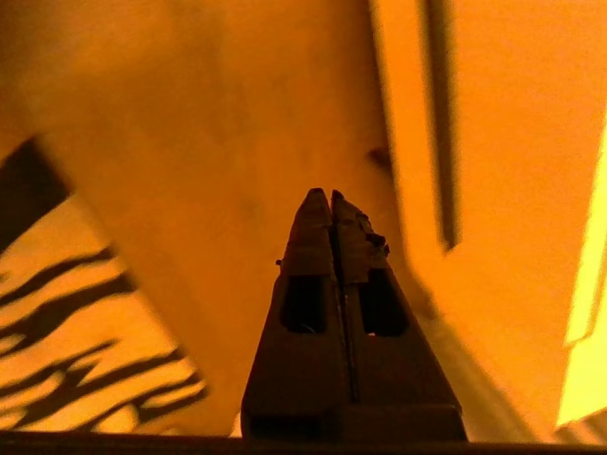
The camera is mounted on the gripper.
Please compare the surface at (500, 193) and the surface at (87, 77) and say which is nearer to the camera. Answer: The nearer to the camera, of the surface at (500, 193) and the surface at (87, 77), is the surface at (500, 193).
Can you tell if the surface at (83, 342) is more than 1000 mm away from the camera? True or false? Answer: false
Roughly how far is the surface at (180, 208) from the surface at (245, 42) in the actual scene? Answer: Taking depth into account, the surface at (180, 208) and the surface at (245, 42) are 267 mm apart.
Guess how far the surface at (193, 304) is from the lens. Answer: From the viewpoint of this photo, the surface at (193, 304) is 723 mm away.
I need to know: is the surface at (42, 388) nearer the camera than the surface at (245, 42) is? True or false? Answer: false
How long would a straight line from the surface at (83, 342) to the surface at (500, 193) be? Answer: The segment joining the surface at (83, 342) and the surface at (500, 193) has a length of 676 mm.
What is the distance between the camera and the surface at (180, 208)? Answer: The surface at (180, 208) is at a depth of 639 mm.
